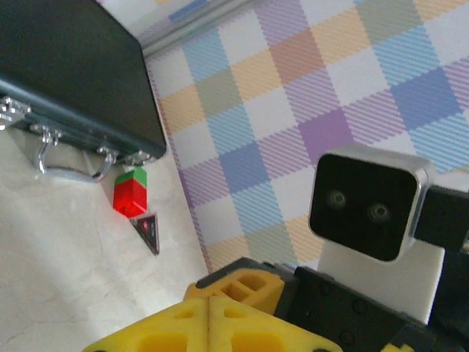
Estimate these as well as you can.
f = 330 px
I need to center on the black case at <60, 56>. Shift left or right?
left
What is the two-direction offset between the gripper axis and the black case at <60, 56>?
Left: 14.0 cm, up: 5.1 cm
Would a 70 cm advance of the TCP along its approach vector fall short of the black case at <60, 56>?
No
